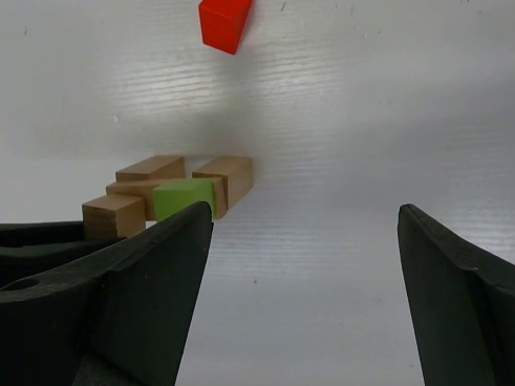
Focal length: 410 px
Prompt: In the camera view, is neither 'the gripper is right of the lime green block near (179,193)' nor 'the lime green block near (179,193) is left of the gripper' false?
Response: yes

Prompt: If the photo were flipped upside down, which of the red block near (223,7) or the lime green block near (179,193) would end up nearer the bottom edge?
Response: the red block

